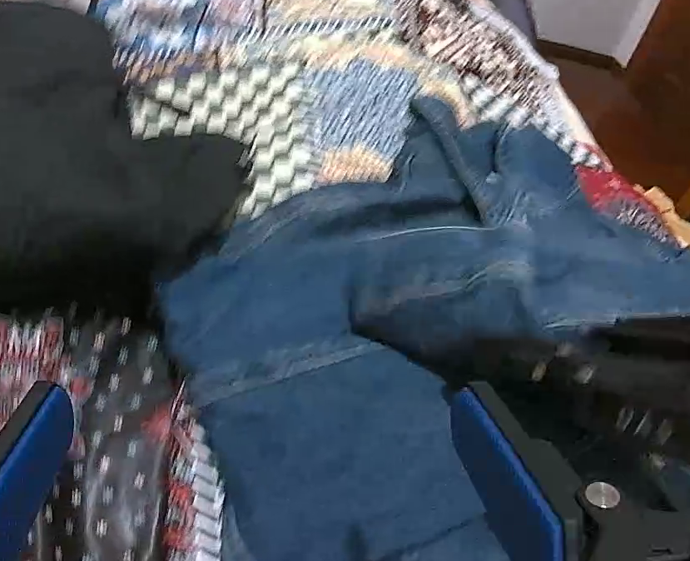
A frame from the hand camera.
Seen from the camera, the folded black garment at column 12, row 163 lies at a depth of 23cm.
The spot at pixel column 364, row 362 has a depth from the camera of 26cm.
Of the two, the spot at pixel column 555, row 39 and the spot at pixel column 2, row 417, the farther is the spot at pixel column 555, row 39.
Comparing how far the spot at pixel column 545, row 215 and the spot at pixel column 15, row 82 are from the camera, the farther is the spot at pixel column 545, row 215.
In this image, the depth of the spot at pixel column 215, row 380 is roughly 25cm.
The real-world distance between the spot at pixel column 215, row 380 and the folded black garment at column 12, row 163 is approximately 16cm.
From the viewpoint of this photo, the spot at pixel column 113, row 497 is 24cm away.
